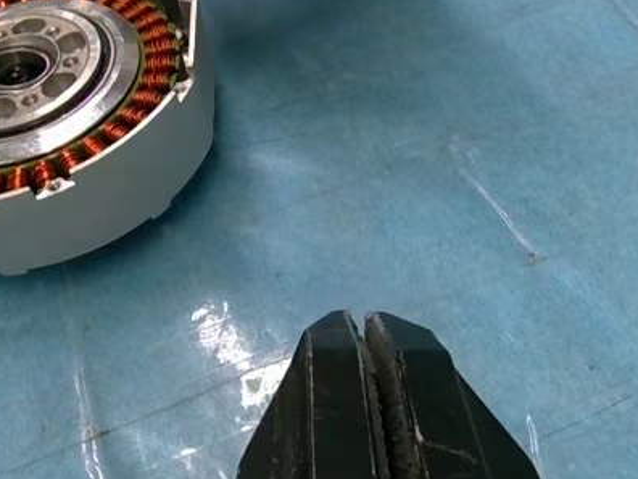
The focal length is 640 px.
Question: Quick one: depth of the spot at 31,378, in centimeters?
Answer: 13 centimeters, roughly.

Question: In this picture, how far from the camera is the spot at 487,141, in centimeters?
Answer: Roughly 17 centimeters.

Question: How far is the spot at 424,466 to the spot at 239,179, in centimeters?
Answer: About 11 centimeters, straight-line.

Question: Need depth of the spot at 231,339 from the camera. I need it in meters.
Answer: It's 0.14 meters away.

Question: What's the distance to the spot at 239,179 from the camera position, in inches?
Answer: 6 inches, roughly.

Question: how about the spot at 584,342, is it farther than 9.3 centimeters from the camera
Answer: yes

